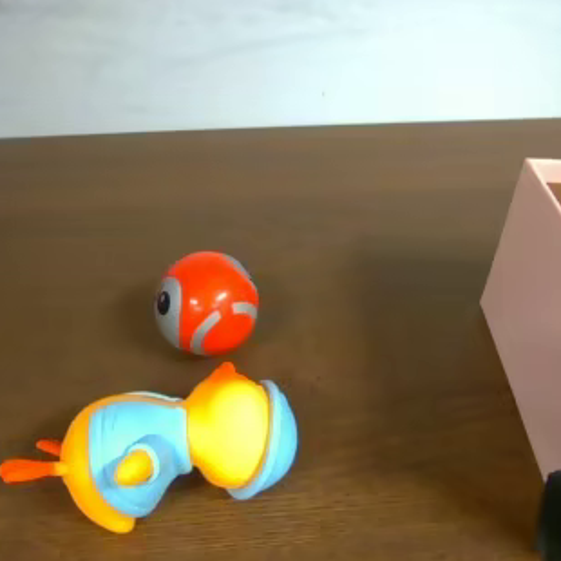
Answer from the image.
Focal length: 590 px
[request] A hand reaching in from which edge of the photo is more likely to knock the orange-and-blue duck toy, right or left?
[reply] left
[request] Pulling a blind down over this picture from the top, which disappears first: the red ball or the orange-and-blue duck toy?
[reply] the red ball
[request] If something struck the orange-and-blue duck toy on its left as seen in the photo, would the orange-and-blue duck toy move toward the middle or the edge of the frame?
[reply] the middle
